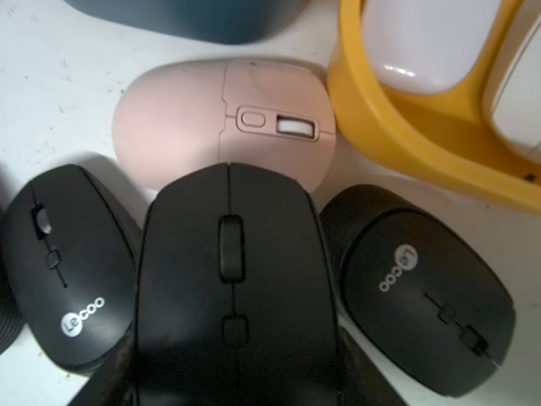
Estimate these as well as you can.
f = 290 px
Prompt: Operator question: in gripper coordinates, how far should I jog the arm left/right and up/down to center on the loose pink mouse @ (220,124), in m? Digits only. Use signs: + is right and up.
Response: [-0.008, 0.053]

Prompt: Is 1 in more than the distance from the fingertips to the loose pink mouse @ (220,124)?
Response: no

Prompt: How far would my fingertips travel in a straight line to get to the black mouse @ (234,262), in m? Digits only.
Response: 0.034

